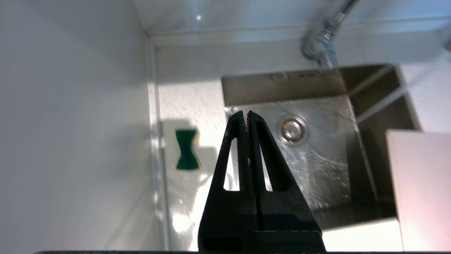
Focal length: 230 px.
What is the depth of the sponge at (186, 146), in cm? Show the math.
Actual size ≈ 9.3 cm
Endpoints: (186, 129), (188, 170)
Apparent size = √((188 − 186)² + (170 − 129)²) = 41 px
Depth = focal length × actual size ÷ apparent size = 230 × 9.3 ÷ 41 = 52.2 cm
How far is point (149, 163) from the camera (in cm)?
45.7
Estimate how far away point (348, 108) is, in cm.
80.6
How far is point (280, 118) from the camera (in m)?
0.812
